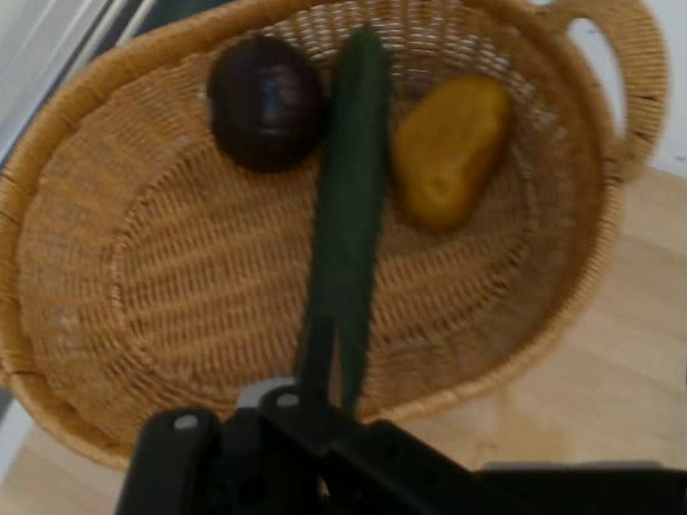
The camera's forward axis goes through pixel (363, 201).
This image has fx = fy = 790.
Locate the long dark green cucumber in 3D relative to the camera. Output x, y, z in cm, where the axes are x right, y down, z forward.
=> [-0.5, -2.7, 44.8]
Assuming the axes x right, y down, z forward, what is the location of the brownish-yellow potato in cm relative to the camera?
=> [4.7, -2.9, 43.8]
